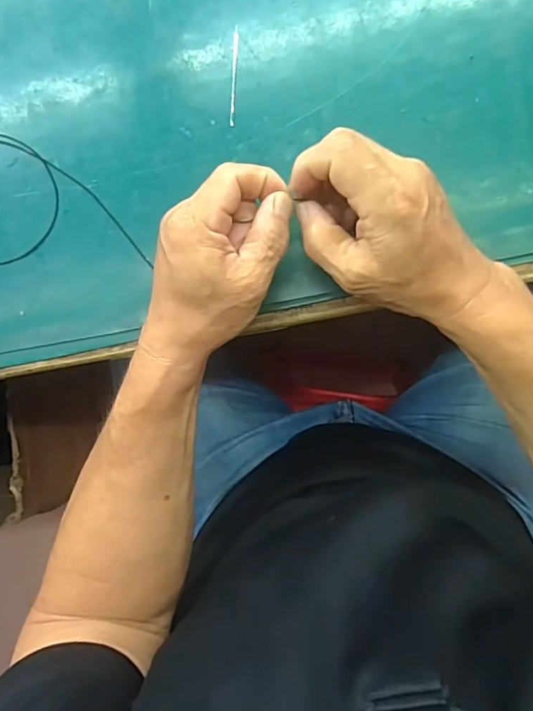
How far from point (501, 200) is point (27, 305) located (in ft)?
1.127

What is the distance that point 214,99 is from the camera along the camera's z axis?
1.162ft

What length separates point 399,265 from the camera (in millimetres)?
280

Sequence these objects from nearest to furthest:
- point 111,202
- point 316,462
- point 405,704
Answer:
point 405,704 → point 111,202 → point 316,462

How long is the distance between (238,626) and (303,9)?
15.35 inches

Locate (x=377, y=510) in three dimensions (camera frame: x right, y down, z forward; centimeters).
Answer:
(7.2, 10.0, 35.3)

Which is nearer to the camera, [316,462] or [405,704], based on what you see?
[405,704]

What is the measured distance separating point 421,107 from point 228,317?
0.662 feet

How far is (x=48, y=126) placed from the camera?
0.365 m

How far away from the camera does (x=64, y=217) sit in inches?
14.57

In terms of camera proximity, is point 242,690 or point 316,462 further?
point 316,462

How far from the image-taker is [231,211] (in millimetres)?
288

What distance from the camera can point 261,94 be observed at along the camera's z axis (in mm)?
353

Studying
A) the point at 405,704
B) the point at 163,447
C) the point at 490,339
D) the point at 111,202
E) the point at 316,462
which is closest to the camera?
the point at 405,704

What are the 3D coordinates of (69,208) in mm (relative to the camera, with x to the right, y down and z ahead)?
(-147, -110, 370)

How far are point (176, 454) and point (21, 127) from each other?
10.53 inches

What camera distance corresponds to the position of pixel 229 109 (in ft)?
1.165

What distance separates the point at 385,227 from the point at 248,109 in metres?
0.157

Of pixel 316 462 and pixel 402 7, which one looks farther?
pixel 316 462

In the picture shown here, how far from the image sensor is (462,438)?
56.2 centimetres

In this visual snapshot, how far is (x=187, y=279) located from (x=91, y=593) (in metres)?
0.204

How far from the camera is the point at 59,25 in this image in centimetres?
36.0

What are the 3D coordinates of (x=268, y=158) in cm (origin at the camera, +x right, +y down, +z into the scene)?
(0.1, -14.1, 35.8)
